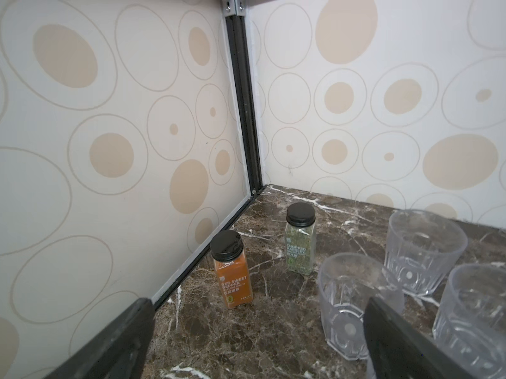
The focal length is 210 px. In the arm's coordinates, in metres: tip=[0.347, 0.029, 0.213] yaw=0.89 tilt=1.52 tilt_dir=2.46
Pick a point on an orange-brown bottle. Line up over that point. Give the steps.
Orange-brown bottle: pixel (229, 259)
Where the gripper would land: below the picture
Error right in the picture ≈ -0.041 m
Error up in the picture ≈ 0.138 m
Picture right, in the arm's axes = (cos(yaw), sin(yaw)) = (cos(0.89), sin(0.89)) = (0.629, 0.777)
Picture up, in the arm's axes = (-sin(yaw), cos(yaw)) = (-0.777, 0.629)
Move = error right * picture right + error up * picture up = -0.041 * (0.629, 0.777) + 0.138 * (-0.777, 0.629) = (-0.133, 0.055) m
Target = tip + move = (0.347, 0.029) + (-0.133, 0.055) = (0.214, 0.084) m
Distance to move = sqrt((-0.133)^2 + 0.055^2) = 0.144 m
Lined up already (within 0.02 m)? 0.144 >= 0.02, so no
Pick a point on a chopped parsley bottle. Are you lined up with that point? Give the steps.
Chopped parsley bottle: pixel (301, 234)
Where the gripper would land: below the picture
Error right in the picture ≈ 0.058 m
Error up in the picture ≈ 0.182 m
Picture right, in the arm's axes = (cos(yaw), sin(yaw)) = (cos(0.89), sin(0.89)) = (0.629, 0.777)
Picture up, in the arm's axes = (-sin(yaw), cos(yaw)) = (-0.777, 0.629)
Move = error right * picture right + error up * picture up = 0.058 * (0.629, 0.777) + 0.182 * (-0.777, 0.629) = (-0.105, 0.160) m
Target = tip + move = (0.347, 0.029) + (-0.105, 0.160) = (0.242, 0.189) m
Distance to move = sqrt((-0.105)^2 + 0.160^2) = 0.191 m
Lined up (within 0.02 m)? 0.191 >= 0.02, so no
